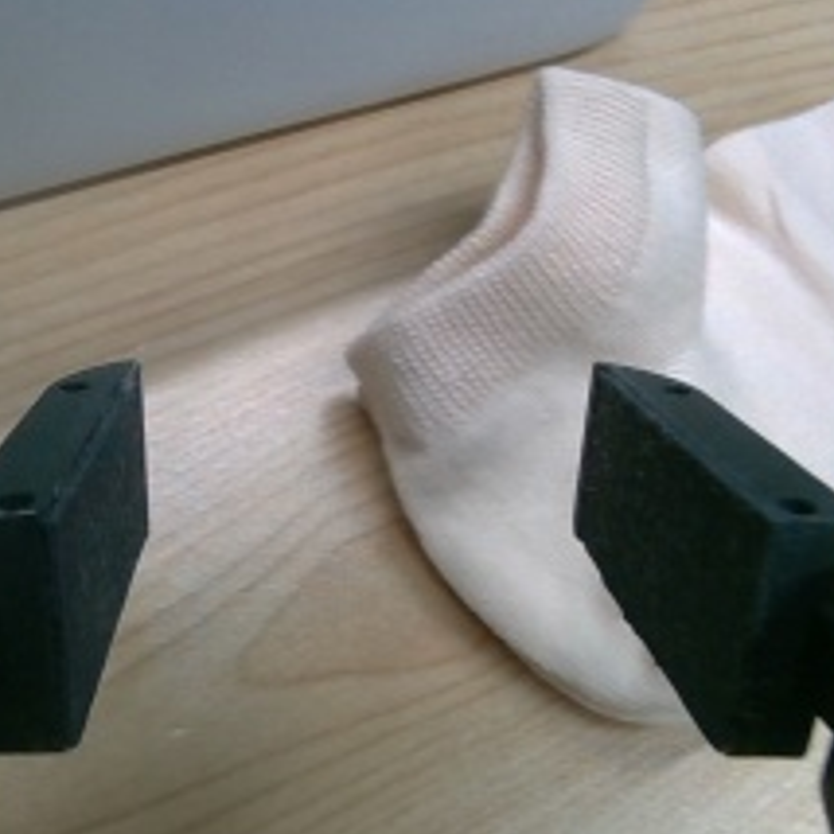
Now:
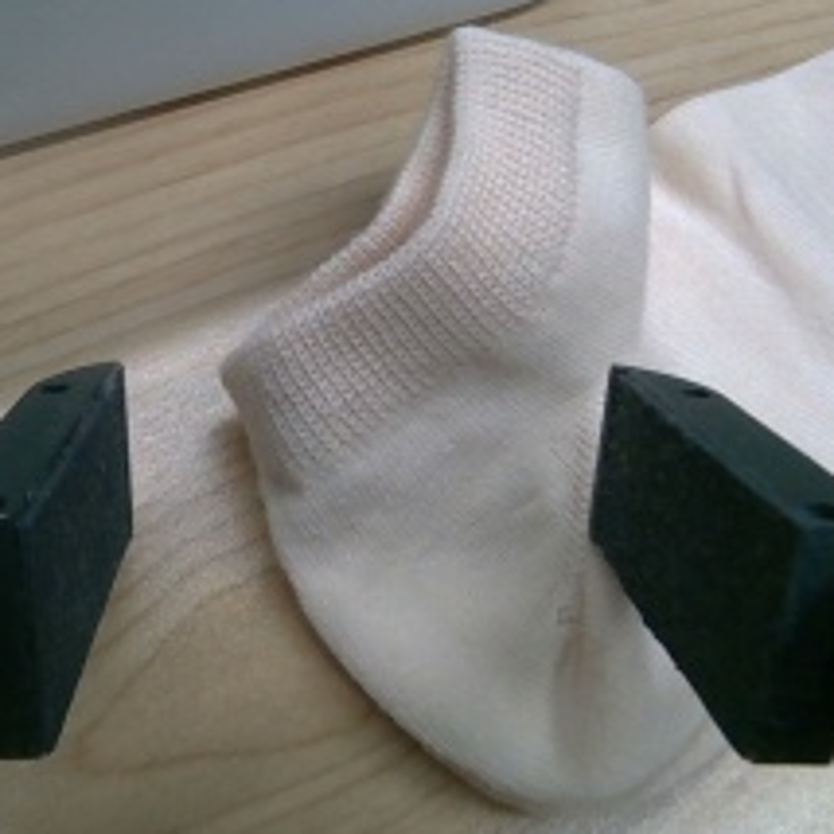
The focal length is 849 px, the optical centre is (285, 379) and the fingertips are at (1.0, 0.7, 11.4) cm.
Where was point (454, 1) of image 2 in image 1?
[519, 46]
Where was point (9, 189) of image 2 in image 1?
[147, 200]
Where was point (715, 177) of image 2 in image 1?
[754, 200]
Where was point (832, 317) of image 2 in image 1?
out of view
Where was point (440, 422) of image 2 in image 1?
[538, 394]
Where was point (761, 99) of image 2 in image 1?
[789, 134]
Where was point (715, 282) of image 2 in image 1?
[758, 287]
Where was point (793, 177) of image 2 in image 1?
[821, 201]
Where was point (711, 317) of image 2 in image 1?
[756, 316]
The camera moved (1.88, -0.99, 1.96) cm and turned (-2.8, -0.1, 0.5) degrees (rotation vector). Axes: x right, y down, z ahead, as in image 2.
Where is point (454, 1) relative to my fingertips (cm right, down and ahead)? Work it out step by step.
In image 1: (519, 46)
Lens distortion: small
Corrected for the turn = (519, 46) rotated by (2.8, 0.1, -0.5) degrees = (522, -5)
Shift in x = 522 - 454 = 68 px
Pixels from centre = 522 - 285 = 237 px
Depth = (focal length * move right - pixels from centre * move ahead) / shift = (849 * 1.88 - 237 * 1.96) / 68 = (1596.12 - 464.52) / 68 = 1131.6 / 68 = 16.6 cm
Right of the camera = (x - centre x) * depth / focal length = (454 - 285) * 16.6 / 849 = 3.3 cm
Down from the camera = (y - centre y) * depth / focal length = (1 - 379) * 16.6 / 849 = -7.4 cm
From the fingertips = (right, down, depth) - fingertips = (3.3, -7.4, 16.6) - (1.0, 0.7, 11.4) = (2.3, -8.1, 5.2) cm
Between the fingers? no
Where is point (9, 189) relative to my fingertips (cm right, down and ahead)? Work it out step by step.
In image 1: (147, 200)
Lens distortion: small
Corrected for the turn = (147, 200) rotated by (2.8, 0.1, -0.5) degrees = (145, 157)
Shift in x = 145 - 9 = 136 px
Pixels from centre = 145 - 285 = -140 px
Depth = (focal length * move right - pixels from centre * move ahead) / shift = (849 * 1.88 - (-140) * 1.96) / 136 = (1596.12 - (-274.4)) / 136 = 1870.52 / 136 = 13.8 cm
Right of the camera = (x - centre x) * depth / focal length = (9 - 285) * 13.8 / 849 = -4.5 cm
Down from the camera = (y - centre y) * depth / focal length = (189 - 379) * 13.8 / 849 = -3.1 cm
From the fingertips = (right, down, depth) - fingertips = (-4.5, -3.1, 13.8) - (1.0, 0.7, 11.4) = (-5.5, -3.8, 2.4) cm
Between the fingers? no
